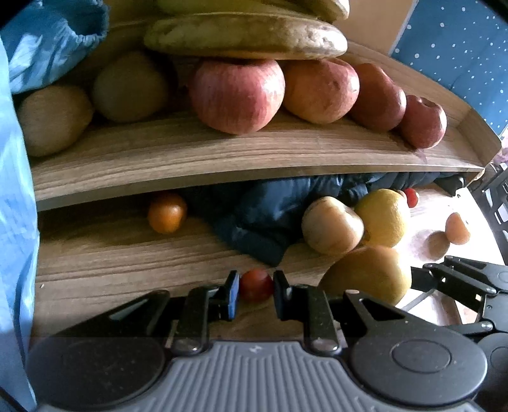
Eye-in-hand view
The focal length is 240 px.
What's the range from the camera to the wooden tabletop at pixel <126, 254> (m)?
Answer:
0.17 m from the camera.
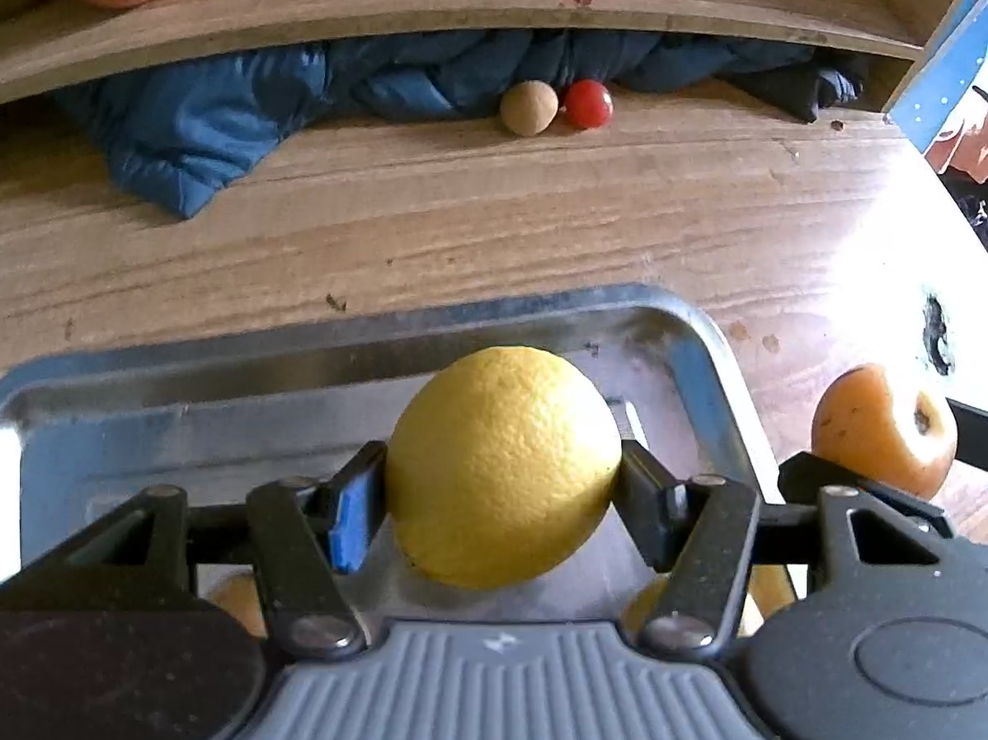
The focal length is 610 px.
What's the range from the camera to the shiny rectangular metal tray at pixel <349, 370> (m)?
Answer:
0.22 m from the camera.
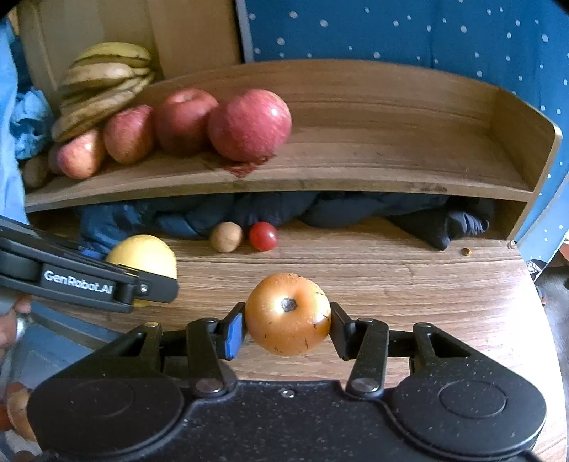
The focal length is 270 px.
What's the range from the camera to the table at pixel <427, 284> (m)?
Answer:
0.20 m from the camera.
